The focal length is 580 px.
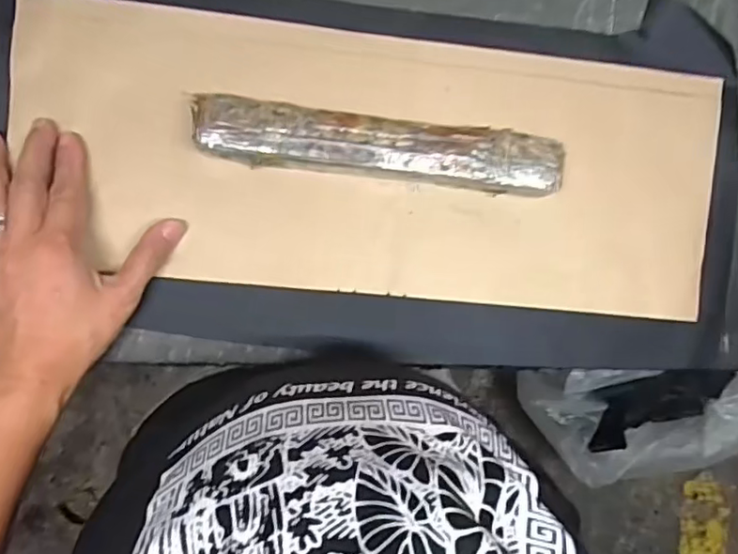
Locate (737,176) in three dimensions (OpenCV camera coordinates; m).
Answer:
(0.301, -0.082, 0.473)

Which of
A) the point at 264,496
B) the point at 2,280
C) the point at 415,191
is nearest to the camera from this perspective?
the point at 264,496

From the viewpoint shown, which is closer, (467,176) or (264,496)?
(264,496)

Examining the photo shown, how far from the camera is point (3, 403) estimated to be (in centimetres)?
34.8

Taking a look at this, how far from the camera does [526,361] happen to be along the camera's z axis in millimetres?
466

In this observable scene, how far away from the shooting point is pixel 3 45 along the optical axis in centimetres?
40.2

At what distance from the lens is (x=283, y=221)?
0.444 m

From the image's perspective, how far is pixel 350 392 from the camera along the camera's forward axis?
0.317 m

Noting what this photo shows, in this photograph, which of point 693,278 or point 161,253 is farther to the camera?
point 693,278

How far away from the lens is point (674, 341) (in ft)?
1.543

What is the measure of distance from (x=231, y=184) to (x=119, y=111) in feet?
0.302

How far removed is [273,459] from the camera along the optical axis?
265 mm

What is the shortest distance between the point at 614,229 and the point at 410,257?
0.165 m

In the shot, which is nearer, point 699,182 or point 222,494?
point 222,494

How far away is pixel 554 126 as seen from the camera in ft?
1.486

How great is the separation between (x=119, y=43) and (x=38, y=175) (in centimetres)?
11.1

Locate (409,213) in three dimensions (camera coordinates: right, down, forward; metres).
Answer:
(0.031, -0.048, 0.436)

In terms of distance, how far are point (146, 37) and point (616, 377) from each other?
0.985m

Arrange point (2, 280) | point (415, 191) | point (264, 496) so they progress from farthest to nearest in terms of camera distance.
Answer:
point (415, 191)
point (2, 280)
point (264, 496)

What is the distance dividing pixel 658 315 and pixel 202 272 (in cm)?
35.7

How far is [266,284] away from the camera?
1.434ft

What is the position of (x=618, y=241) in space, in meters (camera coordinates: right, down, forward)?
(0.198, -0.028, 0.459)

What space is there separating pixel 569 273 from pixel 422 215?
127mm
